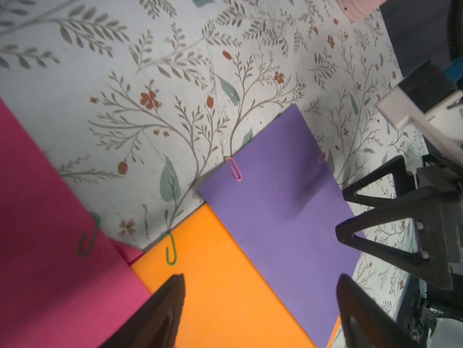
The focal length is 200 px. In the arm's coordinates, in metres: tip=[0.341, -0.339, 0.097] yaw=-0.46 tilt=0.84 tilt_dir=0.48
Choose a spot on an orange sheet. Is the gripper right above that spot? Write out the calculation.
Orange sheet: pixel (221, 286)
Where the gripper would land: (206, 255)
Error right in the picture ≈ 0.014 m
Error up in the picture ≈ -0.026 m
Picture right, in the arm's axes = (cos(yaw), sin(yaw)) = (cos(-0.46), sin(-0.46)) = (0.896, -0.444)
Picture up, in the arm's axes = (-sin(yaw), cos(yaw)) = (0.444, 0.896)
Move = error right × picture right + error up × picture up = 0.014 × (0.896, -0.444) + (-0.026) × (0.444, 0.896) = (0.001, -0.030) m
Target = tip + move = (0.341, -0.339) + (0.001, -0.030) = (0.342, -0.369) m
Distance to move = √(0.001² + (-0.030)²) = 0.030 m
Lined up (within 0.02 m)? 0.030 ≥ 0.02, so no
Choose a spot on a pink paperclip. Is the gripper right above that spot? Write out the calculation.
Pink paperclip: pixel (233, 171)
Where the gripper would land: (206, 255)
Error right in the picture ≈ 0.021 m
Error up in the picture ≈ 0.066 m
Picture right, in the arm's axes = (cos(yaw), sin(yaw)) = (cos(-0.46), sin(-0.46)) = (0.896, -0.444)
Picture up, in the arm's axes = (-sin(yaw), cos(yaw)) = (0.444, 0.896)
Move = error right × picture right + error up × picture up = 0.021 × (0.896, -0.444) + 0.066 × (0.444, 0.896) = (0.048, 0.050) m
Target = tip + move = (0.341, -0.339) + (0.048, 0.050) = (0.389, -0.289) m
Distance to move = √(0.048² + 0.050²) = 0.069 m
Lined up (within 0.02 m)? 0.069 ≥ 0.02, so no
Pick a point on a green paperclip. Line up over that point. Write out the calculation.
Green paperclip: pixel (171, 250)
Where the gripper would land: (206, 255)
Error right in the picture ≈ -0.027 m
Error up in the picture ≈ 0.005 m
Picture right, in the arm's axes = (cos(yaw), sin(yaw)) = (cos(-0.46), sin(-0.46)) = (0.896, -0.444)
Picture up, in the arm's axes = (-sin(yaw), cos(yaw)) = (0.444, 0.896)
Move = error right × picture right + error up × picture up = -0.027 × (0.896, -0.444) + 0.005 × (0.444, 0.896) = (-0.022, 0.016) m
Target = tip + move = (0.341, -0.339) + (-0.022, 0.016) = (0.319, -0.323) m
Distance to move = √((-0.022)² + 0.016²) = 0.027 m
Lined up to begin with (within 0.02 m)? 0.027 ≥ 0.02, so no
